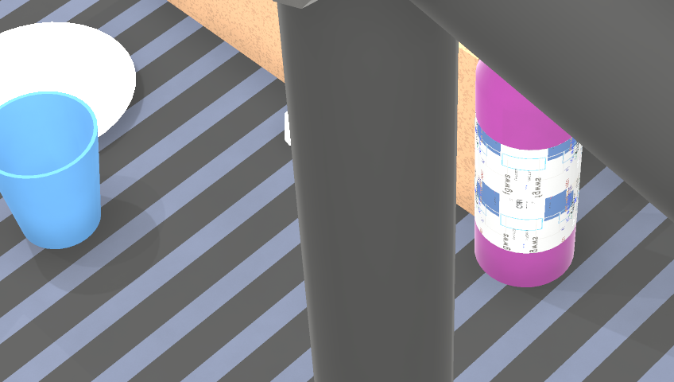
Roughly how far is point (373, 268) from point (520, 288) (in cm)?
56.9

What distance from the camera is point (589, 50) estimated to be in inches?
18.51

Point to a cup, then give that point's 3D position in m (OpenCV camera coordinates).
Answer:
(44, 148), at (-0.230, -0.034, 1.284)

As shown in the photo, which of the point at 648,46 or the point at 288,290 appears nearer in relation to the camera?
the point at 648,46

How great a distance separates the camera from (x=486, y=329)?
3.931ft

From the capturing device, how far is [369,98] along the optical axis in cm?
59.1

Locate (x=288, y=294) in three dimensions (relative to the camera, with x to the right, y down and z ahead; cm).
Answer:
(-3.6, 7.8, 123.1)

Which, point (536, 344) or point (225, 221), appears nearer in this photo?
point (536, 344)

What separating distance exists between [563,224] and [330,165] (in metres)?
0.581

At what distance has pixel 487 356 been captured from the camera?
1.182 m

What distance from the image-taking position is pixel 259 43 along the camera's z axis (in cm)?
137.7

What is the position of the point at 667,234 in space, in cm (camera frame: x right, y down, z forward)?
(25.3, 3.3, 124.8)

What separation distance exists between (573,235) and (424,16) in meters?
0.665

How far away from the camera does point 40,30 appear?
1.426m

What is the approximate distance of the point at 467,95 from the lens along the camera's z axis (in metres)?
1.181

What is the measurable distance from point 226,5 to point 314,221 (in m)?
0.744

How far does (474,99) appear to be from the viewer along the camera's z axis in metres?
1.177

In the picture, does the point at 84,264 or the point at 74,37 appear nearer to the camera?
the point at 84,264
